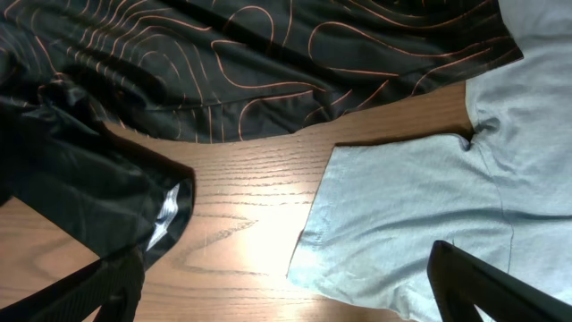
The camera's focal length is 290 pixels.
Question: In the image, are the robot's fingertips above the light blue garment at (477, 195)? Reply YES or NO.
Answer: NO

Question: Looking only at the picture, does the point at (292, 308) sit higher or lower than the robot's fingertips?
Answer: lower

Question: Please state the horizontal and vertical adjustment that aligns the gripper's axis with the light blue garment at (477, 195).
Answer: right by 16.0 centimetres, down by 5.5 centimetres

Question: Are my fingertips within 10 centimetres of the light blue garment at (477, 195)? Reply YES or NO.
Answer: NO

